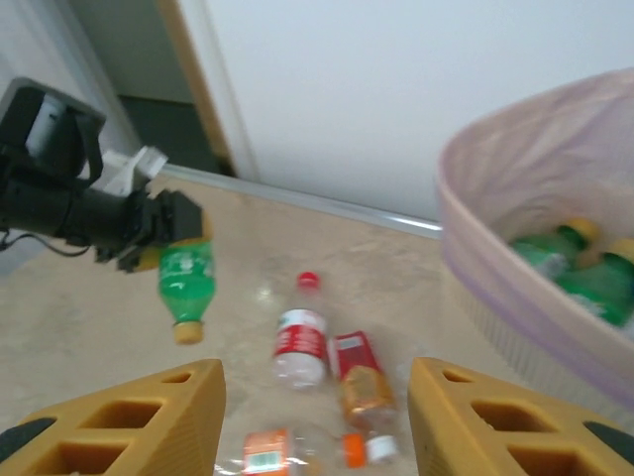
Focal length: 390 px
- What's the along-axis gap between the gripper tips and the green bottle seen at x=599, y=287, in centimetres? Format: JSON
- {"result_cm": 17.7}
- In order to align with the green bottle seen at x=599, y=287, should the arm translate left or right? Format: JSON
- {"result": "right"}
